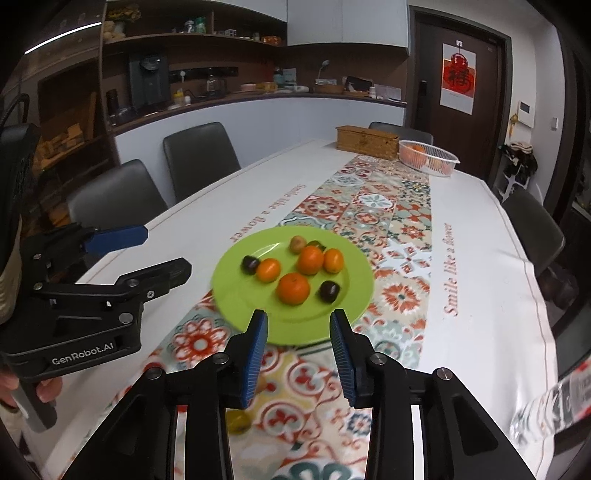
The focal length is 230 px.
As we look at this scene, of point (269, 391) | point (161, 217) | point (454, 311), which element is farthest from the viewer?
point (161, 217)

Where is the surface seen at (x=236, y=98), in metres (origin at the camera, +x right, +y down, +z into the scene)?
(-0.374, -0.941, 1.100)

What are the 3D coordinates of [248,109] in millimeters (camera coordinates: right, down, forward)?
(-320, -912, 1205)

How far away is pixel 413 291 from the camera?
301 millimetres

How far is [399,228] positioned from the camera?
42.6 centimetres

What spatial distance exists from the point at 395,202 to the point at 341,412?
47.3cm

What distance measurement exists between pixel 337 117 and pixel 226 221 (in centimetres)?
166.0

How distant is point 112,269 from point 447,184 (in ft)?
3.22

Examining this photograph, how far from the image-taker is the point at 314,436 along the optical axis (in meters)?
0.16

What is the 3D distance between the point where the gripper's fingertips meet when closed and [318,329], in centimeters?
12.4

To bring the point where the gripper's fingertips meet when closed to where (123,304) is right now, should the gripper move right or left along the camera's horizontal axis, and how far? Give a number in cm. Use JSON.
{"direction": "left", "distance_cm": 8.4}

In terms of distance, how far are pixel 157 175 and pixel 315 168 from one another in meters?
0.72

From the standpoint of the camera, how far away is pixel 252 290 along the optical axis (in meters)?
0.30

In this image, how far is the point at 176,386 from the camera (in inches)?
2.37

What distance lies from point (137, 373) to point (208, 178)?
97.8 cm

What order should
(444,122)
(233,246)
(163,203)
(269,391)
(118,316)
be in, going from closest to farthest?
(118,316) → (269,391) → (233,246) → (163,203) → (444,122)

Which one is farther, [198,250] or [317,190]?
[317,190]

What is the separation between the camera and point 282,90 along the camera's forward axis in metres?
1.72

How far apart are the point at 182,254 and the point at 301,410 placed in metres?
0.32

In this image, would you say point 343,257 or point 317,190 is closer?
point 343,257

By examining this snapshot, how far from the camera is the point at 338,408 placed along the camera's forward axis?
18.6 cm

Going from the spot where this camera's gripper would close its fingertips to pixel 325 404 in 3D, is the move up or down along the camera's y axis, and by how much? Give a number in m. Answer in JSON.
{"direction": "down", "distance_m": 0.113}

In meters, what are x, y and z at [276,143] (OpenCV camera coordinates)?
(-0.171, -0.841, 1.582)

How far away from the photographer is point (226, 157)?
3.477ft

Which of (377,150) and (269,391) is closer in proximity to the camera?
(269,391)

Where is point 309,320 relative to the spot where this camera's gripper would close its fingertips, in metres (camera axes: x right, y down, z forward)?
(0.011, 0.040, 0.128)

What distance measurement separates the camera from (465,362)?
0.20 metres
